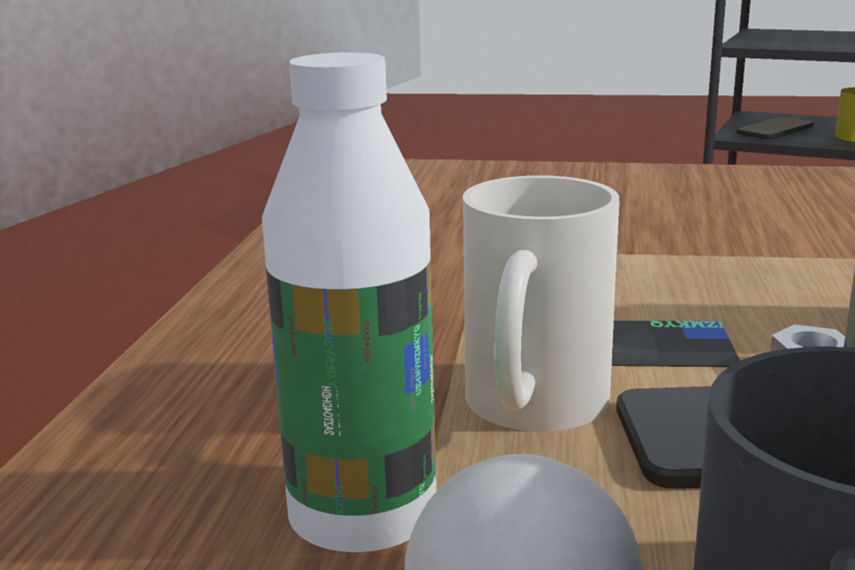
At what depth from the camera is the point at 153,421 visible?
1.441 feet

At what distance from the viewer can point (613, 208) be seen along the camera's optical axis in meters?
0.40

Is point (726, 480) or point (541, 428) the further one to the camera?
point (541, 428)

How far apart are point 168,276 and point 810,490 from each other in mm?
2430

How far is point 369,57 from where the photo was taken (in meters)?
0.32

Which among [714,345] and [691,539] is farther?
[714,345]

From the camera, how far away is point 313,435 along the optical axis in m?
0.33

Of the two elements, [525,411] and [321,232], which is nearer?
[321,232]

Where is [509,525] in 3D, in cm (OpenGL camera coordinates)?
(2.1, -6.2, -25.5)

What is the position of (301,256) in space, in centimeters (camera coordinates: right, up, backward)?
(-3.9, 0.9, -31.0)

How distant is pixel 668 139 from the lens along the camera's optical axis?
12.488 feet

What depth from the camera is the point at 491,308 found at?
41.1 centimetres

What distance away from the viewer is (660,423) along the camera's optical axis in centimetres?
40.9

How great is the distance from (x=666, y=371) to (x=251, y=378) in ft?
0.65

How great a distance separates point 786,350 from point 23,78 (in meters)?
3.02

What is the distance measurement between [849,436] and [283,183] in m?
0.18

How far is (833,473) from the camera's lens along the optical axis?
11.36 inches
